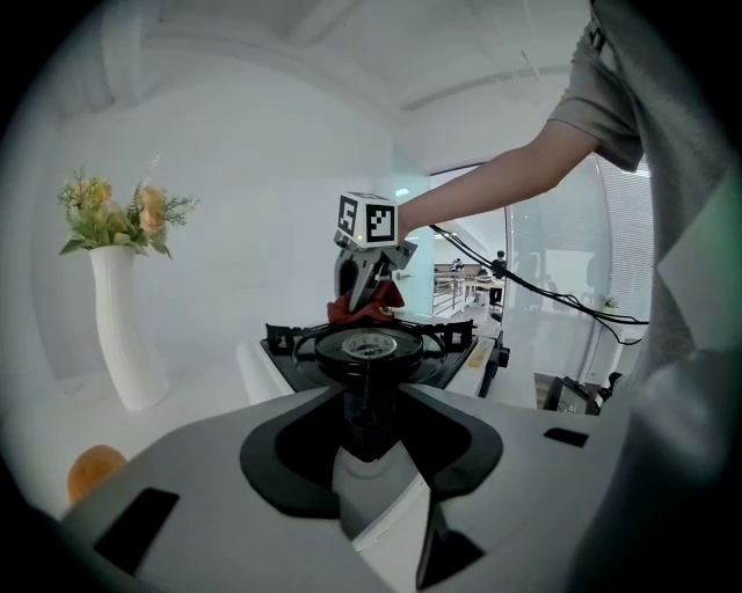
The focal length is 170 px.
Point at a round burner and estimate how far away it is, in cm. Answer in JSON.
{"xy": [372, 343], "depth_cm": 19.6}
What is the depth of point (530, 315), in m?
1.36
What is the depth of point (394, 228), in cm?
24.3
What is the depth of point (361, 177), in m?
1.18
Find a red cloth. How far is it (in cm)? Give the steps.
Position in the image: (387, 295)
Edge pixels: (330, 321), (401, 295)
Size in pixels = √((401 − 330)² + (321 − 295)²) = 76 px
Actual size ≈ 15.0 cm
Distance = focal length × actual size ÷ size in pixels = 170 × 15.0 ÷ 76 = 33.6 cm
